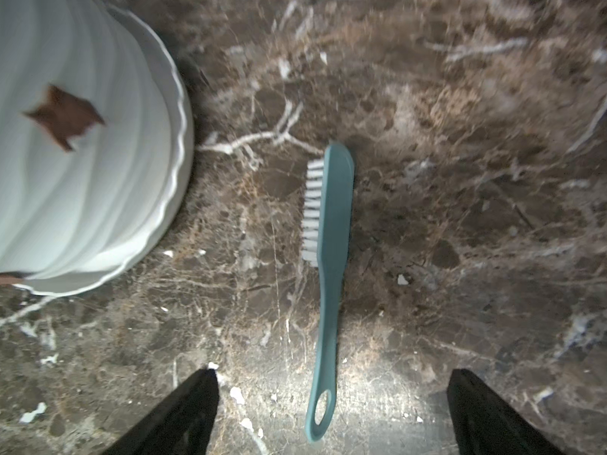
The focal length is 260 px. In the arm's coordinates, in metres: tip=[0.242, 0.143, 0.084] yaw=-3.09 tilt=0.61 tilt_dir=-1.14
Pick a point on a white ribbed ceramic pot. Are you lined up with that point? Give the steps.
White ribbed ceramic pot: at (68, 215)
Where the gripper would land if it went straight down: (358, 328)
Offset right in the image ~ -0.149 m
Offset up in the image ~ 0.062 m
Image right, in the arm's axes = (cos(yaw), sin(yaw)) = (cos(-3.09), sin(-3.09)) = (-0.999, -0.052)
Image up, in the arm's axes = (-sin(yaw), cos(yaw)) = (0.052, -0.999)
Move = offset right * image right + offset up * image up = -0.149 * (-0.999, -0.052) + 0.062 * (0.052, -0.999) = (0.152, -0.054) m
Target = tip + move = (0.242, 0.143) + (0.152, -0.054) = (0.394, 0.089) m
Distance to move = sqrt(0.152**2 + (-0.054)**2) = 0.161 m
Lined up (within 0.02 m)? 0.161 >= 0.02, so no
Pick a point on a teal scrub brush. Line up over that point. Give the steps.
Teal scrub brush: at (329, 192)
Where the gripper would land if it went straight down: (358, 328)
Offset right in the image ~ -0.012 m
Offset up in the image ~ 0.077 m
Image right, in the arm's axes = (cos(yaw), sin(yaw)) = (cos(-3.09), sin(-3.09)) = (-0.999, -0.052)
Image up, in the arm's axes = (-sin(yaw), cos(yaw)) = (0.052, -0.999)
Move = offset right * image right + offset up * image up = -0.012 * (-0.999, -0.052) + 0.077 * (0.052, -0.999) = (0.016, -0.076) m
Target = tip + move = (0.242, 0.143) + (0.016, -0.076) = (0.258, 0.067) m
Distance to move = sqrt(0.016**2 + (-0.076)**2) = 0.078 m
Lined up to begin with (within 0.02 m)? 0.078 >= 0.02, so no
